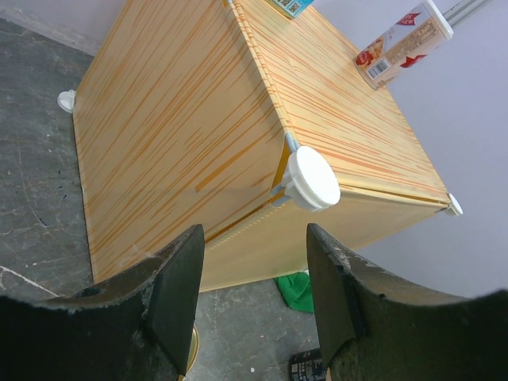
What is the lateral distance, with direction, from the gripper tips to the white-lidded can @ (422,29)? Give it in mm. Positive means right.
228
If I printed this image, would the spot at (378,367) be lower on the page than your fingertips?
yes
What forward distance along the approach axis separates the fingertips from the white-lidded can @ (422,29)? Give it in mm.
351
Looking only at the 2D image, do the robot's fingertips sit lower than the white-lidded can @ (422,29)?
yes
